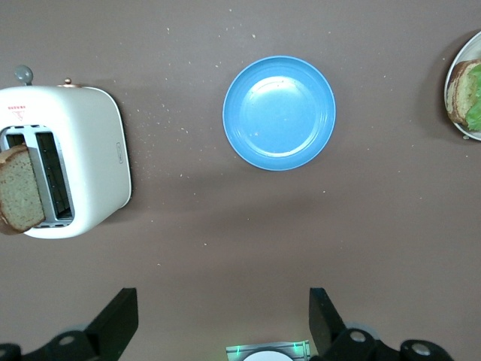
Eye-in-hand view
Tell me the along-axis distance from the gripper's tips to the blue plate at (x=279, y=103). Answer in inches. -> 14.8in.
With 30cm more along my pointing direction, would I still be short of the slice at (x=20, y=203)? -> No.
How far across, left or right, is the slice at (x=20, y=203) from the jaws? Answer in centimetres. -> Left: 28.7cm.
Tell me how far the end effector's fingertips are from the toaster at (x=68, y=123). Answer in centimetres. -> 35.5cm.
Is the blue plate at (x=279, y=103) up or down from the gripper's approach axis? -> Up.
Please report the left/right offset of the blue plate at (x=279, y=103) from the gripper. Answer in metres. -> Right: 0.076m.
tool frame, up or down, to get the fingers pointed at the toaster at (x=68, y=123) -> Up.
